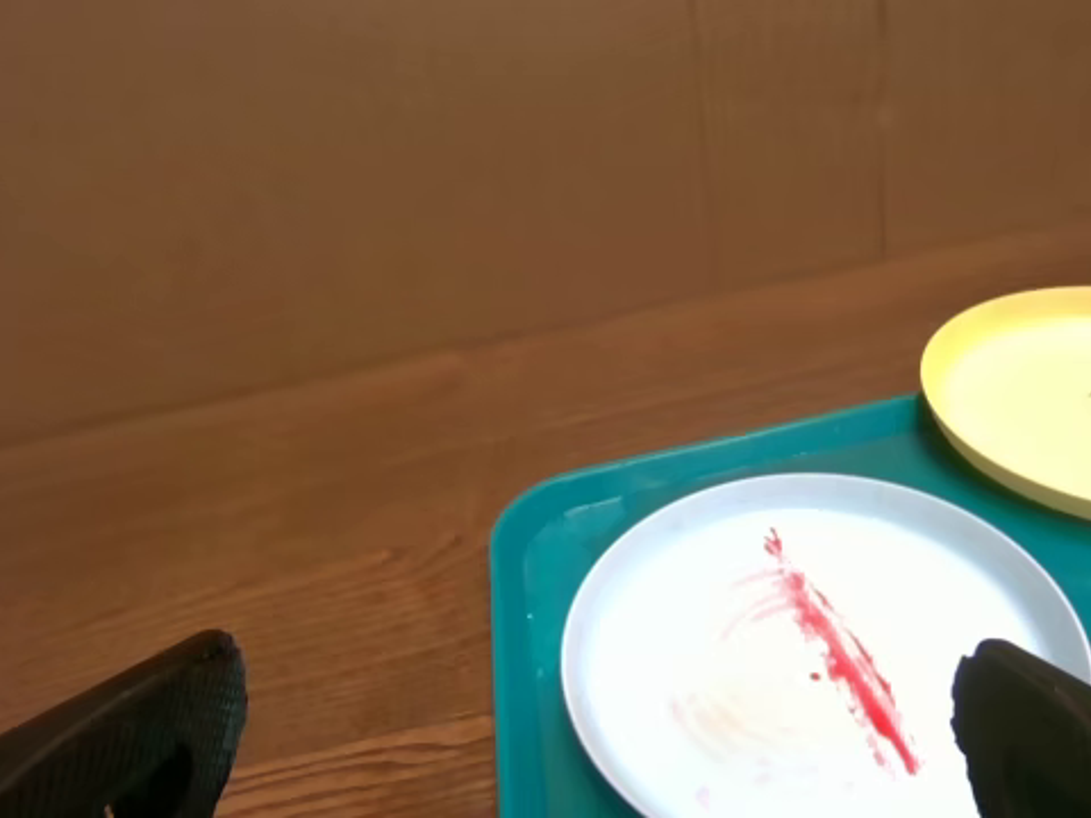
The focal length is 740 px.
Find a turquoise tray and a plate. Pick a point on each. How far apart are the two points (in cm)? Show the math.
Turquoise tray: pixel (562, 523), depth ≈ 38.6 cm
Plate: pixel (789, 603), depth ≈ 31.0 cm
Offset in the image plane ≈ 10.2 cm
Depth offset = 38.6 - 31.0 = 7.6 cm
Total distance = √(offset in the image plane² + depth offset²) = √(10.2² + 7.6²) = 12.7 cm
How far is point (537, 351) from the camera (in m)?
0.588
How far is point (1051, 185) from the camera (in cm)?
62.9
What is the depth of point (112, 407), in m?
0.614
